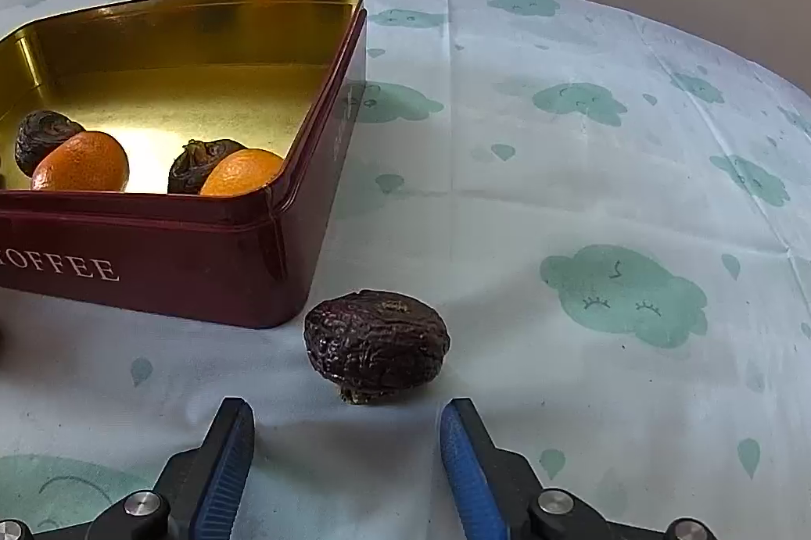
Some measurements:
[request] With the camera turned upside down around its lens axis, which side of the wrinkled dark fruit @ (375, 345) would the orange @ (88, 161) be on, left or right?
[reply] right
[request] Counting sideways only, which of the wrinkled dark fruit @ (375, 345) or the orange @ (88, 161) sits farther from the right side of the frame?
[reply] the orange
